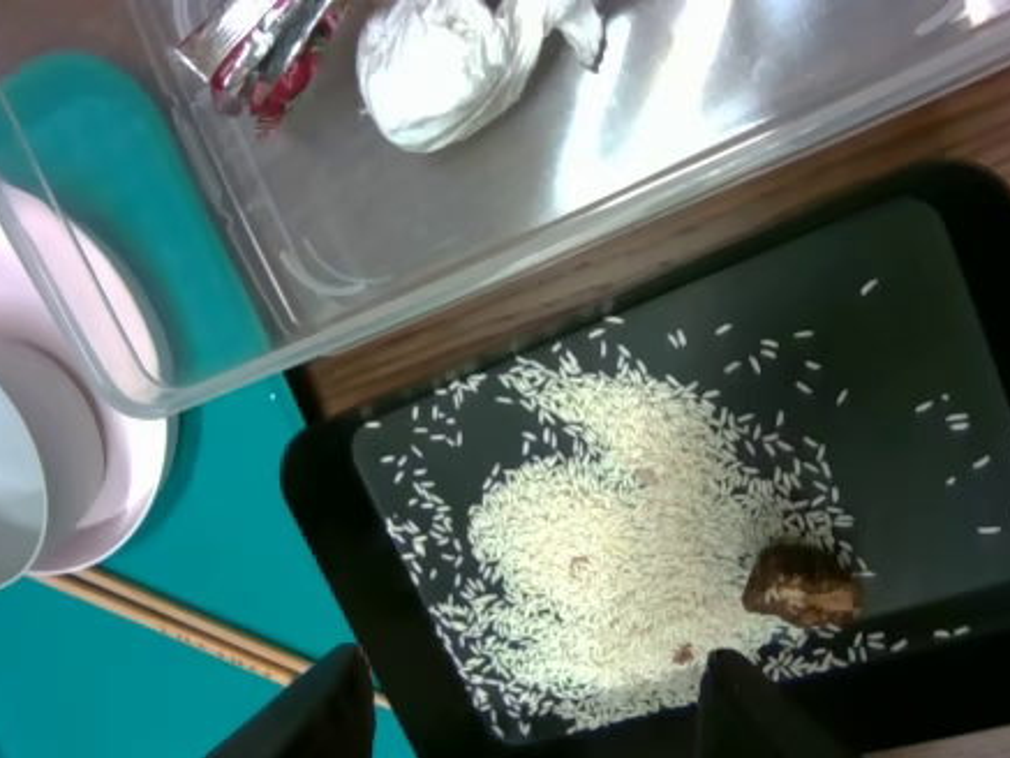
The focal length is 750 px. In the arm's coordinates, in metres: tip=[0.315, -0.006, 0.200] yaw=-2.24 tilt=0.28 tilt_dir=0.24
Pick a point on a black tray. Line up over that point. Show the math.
Black tray: pixel (951, 331)
Spot straight below the gripper: (652, 371)
Gap right in the picture ≈ 0.103 m
Gap up in the picture ≈ 0.020 m
Picture right, in the arm's axes = (cos(yaw), sin(yaw)) = (cos(-2.24), sin(-2.24)) = (-0.620, -0.784)
Picture up, in the arm's axes = (-sin(yaw), cos(yaw)) = (0.784, -0.620)
Move = gap right · picture right + gap up · picture up = 0.103 · (-0.620, -0.784) + 0.020 · (0.784, -0.620) = (-0.048, -0.093) m
Goal = tip + move = (0.315, -0.006) + (-0.048, -0.093) = (0.267, -0.099) m
Distance to move = √((-0.048)² + (-0.093)²) = 0.105 m
Lined up already (within 0.02 m)? 0.105 ≥ 0.02, so no
